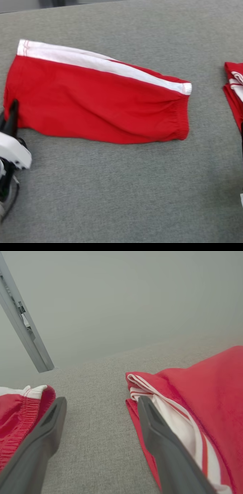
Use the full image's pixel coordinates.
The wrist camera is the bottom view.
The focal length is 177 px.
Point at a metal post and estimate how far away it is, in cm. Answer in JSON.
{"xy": [13, 310], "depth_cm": 58.9}
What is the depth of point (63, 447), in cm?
19.3
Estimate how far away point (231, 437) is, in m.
0.129
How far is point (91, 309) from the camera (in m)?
0.584
